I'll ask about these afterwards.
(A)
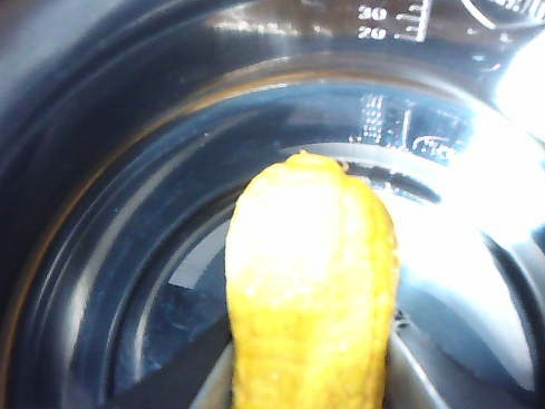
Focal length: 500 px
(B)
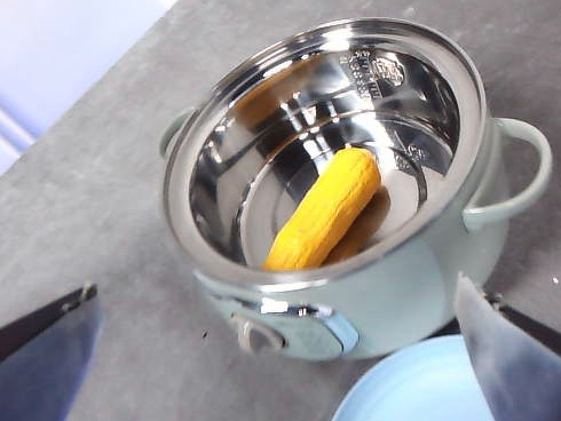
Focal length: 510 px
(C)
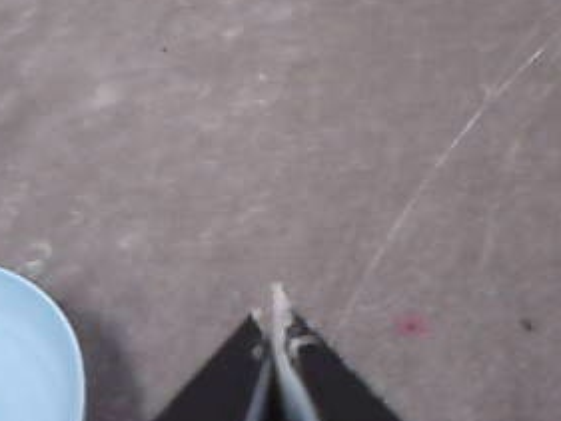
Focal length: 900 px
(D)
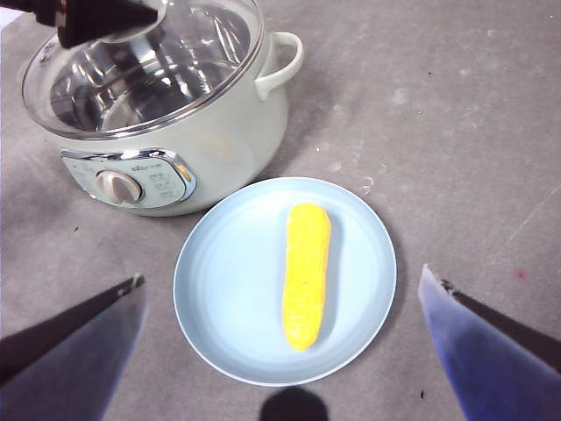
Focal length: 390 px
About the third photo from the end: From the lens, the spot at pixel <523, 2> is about 532 millimetres away.
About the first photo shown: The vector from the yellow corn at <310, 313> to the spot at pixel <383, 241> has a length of 22 millimetres.
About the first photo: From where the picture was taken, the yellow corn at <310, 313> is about 97 millimetres away.
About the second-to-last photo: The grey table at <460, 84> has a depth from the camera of 420 millimetres.
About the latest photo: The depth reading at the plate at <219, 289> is 370 millimetres.
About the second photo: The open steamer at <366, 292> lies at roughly 303 millimetres from the camera.
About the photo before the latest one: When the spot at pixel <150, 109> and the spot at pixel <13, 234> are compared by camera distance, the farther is the spot at pixel <150, 109>.
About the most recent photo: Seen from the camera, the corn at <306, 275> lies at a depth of 328 millimetres.
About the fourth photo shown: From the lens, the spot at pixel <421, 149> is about 429 millimetres away.
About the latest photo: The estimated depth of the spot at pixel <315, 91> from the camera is 511 millimetres.
